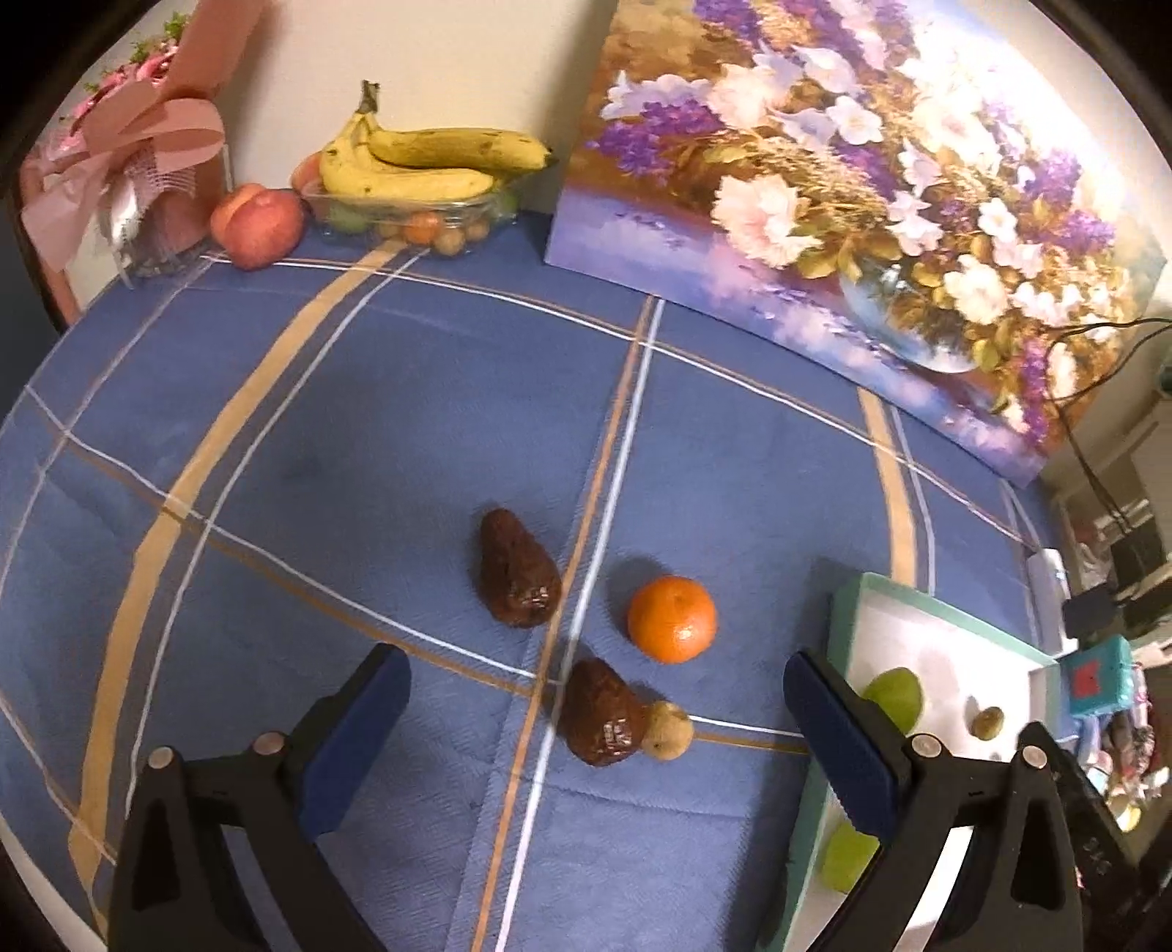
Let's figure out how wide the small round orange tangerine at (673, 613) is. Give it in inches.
1.5 in
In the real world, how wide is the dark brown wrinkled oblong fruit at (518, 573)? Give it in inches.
1.3 in
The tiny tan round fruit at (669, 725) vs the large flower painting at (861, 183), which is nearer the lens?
The tiny tan round fruit
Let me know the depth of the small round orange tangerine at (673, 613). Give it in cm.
18.2 cm
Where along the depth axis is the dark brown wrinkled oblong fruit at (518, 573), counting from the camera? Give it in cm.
17.8 cm
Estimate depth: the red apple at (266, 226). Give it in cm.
24.1 cm
